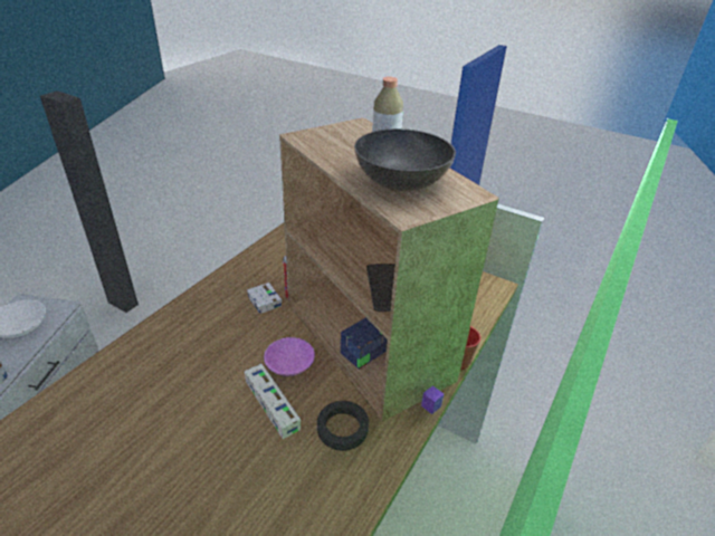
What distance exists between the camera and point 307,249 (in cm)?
123.9

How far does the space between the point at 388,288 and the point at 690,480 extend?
1.720 metres

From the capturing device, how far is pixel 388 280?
3.741 feet

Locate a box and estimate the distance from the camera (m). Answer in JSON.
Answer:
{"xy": [362, 343], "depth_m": 1.235}

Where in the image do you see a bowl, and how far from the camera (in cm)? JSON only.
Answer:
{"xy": [403, 156], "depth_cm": 104.6}

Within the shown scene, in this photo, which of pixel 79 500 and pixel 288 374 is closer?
pixel 79 500

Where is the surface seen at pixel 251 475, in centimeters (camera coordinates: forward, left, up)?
(104.6, 21.3, -41.9)

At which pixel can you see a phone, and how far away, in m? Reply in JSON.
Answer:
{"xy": [381, 285], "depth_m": 1.127}

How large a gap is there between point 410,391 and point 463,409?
0.981 metres

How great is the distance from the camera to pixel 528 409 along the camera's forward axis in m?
2.269

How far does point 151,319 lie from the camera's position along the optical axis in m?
1.396

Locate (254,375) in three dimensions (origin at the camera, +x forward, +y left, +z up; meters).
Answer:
(1.205, 0.241, -0.251)

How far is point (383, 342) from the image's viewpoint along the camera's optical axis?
4.228ft

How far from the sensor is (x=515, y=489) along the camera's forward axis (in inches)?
77.29

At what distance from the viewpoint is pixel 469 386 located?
1.966 m

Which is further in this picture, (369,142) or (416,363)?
(416,363)

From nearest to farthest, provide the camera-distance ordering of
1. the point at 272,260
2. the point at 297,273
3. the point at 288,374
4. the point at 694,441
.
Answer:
1. the point at 288,374
2. the point at 297,273
3. the point at 272,260
4. the point at 694,441

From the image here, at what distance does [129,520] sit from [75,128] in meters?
1.686

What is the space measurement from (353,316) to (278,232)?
1.623 feet

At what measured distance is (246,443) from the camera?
1103mm
